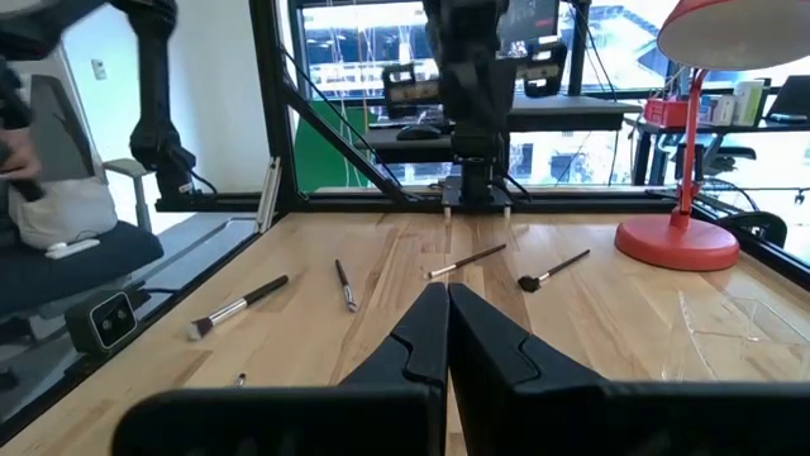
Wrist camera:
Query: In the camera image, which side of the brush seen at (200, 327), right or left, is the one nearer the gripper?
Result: right
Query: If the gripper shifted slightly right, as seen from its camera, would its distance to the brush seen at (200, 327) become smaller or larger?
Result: larger
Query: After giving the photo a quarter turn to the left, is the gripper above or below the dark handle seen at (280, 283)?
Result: above
